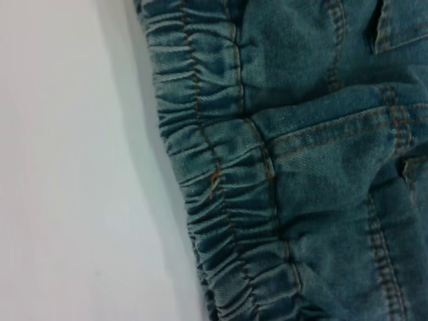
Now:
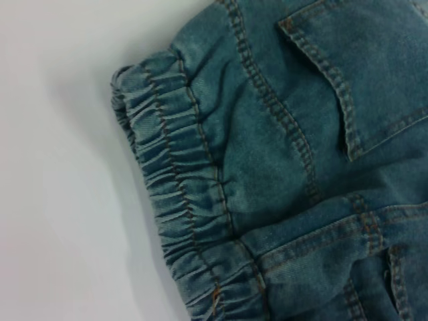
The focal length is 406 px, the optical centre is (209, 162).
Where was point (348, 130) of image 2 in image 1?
[383, 14]
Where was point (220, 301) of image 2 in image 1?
[219, 185]
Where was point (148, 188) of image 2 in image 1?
[148, 35]
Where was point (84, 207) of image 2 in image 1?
[61, 49]
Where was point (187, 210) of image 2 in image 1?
[193, 73]
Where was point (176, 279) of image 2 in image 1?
[171, 155]
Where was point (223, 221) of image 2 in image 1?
[234, 93]
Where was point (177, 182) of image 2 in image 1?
[185, 35]
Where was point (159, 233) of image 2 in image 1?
[157, 95]
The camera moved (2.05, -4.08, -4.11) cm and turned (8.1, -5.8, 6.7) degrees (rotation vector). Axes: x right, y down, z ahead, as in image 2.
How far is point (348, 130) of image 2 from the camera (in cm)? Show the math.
Same point in image 1: (383, 14)
Lens distortion: small
Corrected for the turn = (383, 14) rotated by (-8.1, 5.8, -6.7) degrees = (409, 49)
Disparity in y = 49 - 130 = -81 px
Pixels from centre = 49 - 162 = -113 px
Depth = (focal length * move down - pixels from centre * move ahead) / disparity = (406 * (-4.08) - (-113) * (-4.11)) / (-81) = (-1656.48 - 464.43) / (-81) = -2120.91 / (-81) = 26.2 cm
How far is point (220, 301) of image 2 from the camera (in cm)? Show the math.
Same point in image 1: (219, 185)
Lens distortion: small
Corrected for the turn = (219, 185) rotated by (-8.1, 5.8, -6.7) degrees = (267, 240)
Disparity in y = 240 - 301 = -61 px
Pixels from centre = 240 - 162 = 78 px
Depth = (focal length * move down - pixels from centre * move ahead) / disparity = (406 * (-4.08) - 78 * (-4.11)) / (-61) = (-1656.48 - (-320.58)) / (-61) = -1335.9 / (-61) = 21.9 cm
